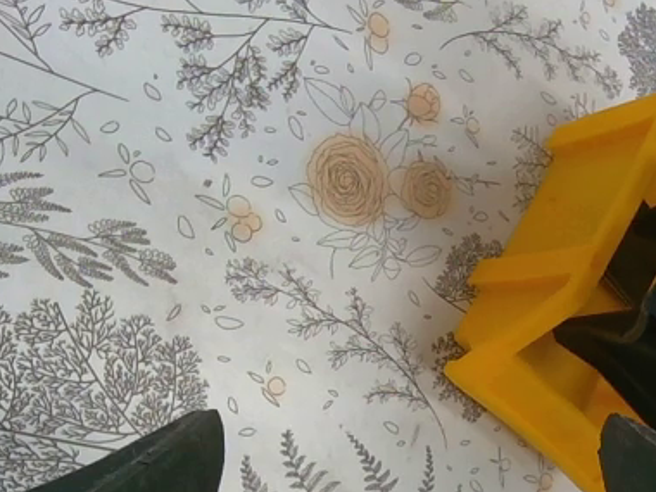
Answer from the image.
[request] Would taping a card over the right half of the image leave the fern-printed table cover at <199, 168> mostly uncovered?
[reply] yes
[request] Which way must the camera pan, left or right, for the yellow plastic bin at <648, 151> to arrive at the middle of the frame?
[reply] right
